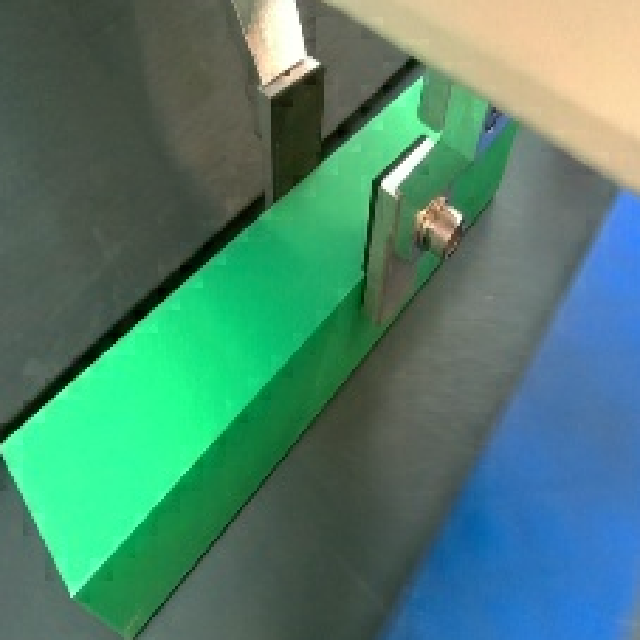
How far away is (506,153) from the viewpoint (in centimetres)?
19.0

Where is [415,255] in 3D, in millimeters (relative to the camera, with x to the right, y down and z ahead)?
(26, -13, 123)

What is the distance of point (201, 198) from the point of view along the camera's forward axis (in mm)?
179

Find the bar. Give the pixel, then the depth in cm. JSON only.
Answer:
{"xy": [210, 396], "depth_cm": 10.9}

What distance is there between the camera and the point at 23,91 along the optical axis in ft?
0.470

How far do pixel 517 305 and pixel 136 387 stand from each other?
0.143 metres

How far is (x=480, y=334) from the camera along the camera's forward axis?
17.0 cm

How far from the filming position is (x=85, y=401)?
10.6 cm

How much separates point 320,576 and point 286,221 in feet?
0.266

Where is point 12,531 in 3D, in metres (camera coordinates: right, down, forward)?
(-0.095, 0.049, 0.132)

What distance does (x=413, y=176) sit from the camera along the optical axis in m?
0.109

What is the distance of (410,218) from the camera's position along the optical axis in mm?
113

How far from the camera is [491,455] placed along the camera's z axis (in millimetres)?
106

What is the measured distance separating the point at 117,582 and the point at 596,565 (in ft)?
0.343

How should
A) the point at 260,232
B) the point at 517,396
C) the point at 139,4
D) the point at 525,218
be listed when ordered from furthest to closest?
the point at 525,218
the point at 139,4
the point at 260,232
the point at 517,396

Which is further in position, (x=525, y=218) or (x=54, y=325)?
(x=525, y=218)

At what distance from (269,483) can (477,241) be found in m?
0.120
